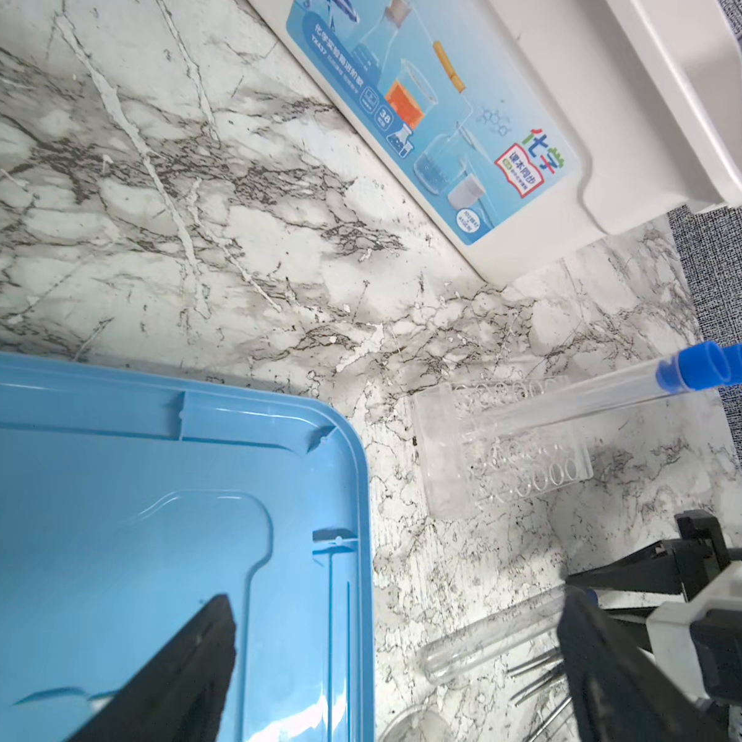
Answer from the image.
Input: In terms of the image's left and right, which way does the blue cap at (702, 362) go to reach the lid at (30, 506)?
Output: left
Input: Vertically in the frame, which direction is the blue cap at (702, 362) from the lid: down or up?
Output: up
